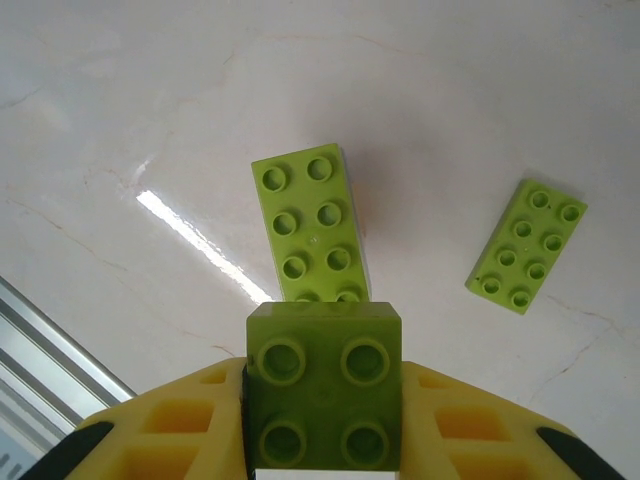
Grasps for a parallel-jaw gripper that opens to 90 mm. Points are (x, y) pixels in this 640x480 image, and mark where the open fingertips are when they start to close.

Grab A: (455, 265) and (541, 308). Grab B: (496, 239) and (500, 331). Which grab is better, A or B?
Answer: A

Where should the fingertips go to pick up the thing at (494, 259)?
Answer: [[473, 224], [569, 268]]

